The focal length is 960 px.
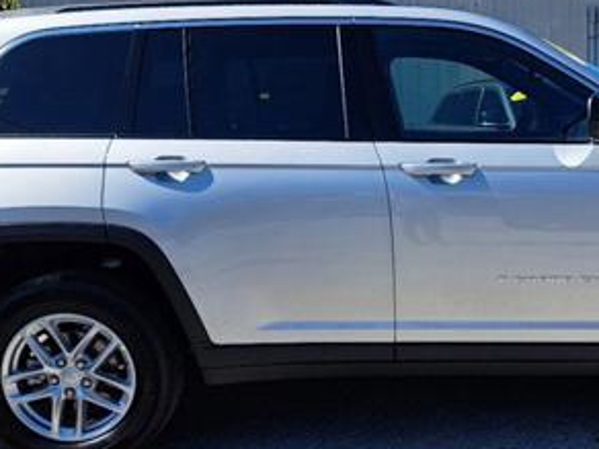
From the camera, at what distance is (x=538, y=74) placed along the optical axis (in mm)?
4008

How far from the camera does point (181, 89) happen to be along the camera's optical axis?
4.12 meters

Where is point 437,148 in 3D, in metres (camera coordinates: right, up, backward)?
(0.57, 0.31, -3.92)

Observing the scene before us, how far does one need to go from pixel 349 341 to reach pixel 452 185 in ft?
2.57

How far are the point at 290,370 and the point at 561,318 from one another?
117 cm

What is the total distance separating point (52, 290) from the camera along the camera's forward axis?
4.04 meters

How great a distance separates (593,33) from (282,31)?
28.1 ft

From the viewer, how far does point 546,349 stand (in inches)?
155

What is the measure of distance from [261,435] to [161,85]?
1632 millimetres

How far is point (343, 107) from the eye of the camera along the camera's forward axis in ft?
13.3

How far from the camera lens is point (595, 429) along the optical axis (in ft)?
14.0

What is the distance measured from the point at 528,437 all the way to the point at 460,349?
60cm

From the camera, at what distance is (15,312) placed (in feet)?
13.3

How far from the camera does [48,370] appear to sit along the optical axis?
4.08 m

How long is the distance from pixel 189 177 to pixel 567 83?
1.61 metres

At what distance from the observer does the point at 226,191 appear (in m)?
3.94

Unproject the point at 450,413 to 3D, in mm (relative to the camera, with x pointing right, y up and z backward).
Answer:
(733, -920, -4589)

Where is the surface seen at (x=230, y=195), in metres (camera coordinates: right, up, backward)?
(-0.27, 0.11, -3.94)
